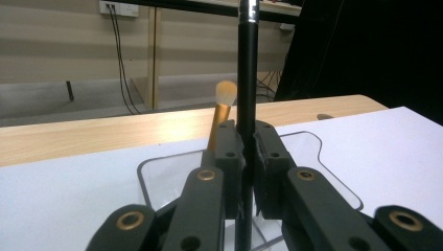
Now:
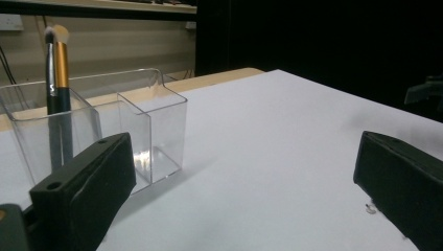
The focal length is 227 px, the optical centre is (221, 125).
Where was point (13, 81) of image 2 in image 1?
[121, 61]
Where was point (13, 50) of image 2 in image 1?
[125, 33]
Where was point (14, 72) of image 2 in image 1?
[122, 52]
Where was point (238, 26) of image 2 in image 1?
[343, 35]
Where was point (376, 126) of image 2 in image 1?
out of view
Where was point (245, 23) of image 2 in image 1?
[352, 32]
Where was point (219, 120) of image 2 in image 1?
[344, 182]
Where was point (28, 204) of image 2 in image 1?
out of view
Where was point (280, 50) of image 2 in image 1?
[393, 71]
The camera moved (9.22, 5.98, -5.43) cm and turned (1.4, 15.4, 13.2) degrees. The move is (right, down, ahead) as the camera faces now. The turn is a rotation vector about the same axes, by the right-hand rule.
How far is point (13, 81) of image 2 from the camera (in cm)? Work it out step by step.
In image 1: (121, 61)
Lens distortion: small
Corrected for the turn = (121, 61) rotated by (-1.4, -15.4, -13.2) degrees = (23, 92)
Disparity in y = 92 - 81 = 11 px
Pixels from centre = 92 - 125 = -33 px
Depth = (focal length * move down - pixels from centre * move ahead) / disparity = (227 * 5.98 - (-33) * (-5.43)) / 11 = (1357.46 - 179.19) / 11 = 1178.27 / 11 = 107.1 cm
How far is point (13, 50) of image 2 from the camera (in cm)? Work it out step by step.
In image 1: (125, 33)
Lens distortion: small
Corrected for the turn = (125, 33) rotated by (-1.4, -15.4, -13.2) degrees = (20, 59)
Disparity in y = 59 - 50 = 9 px, too small to triangulate
Estimated depth: about 105.0 cm
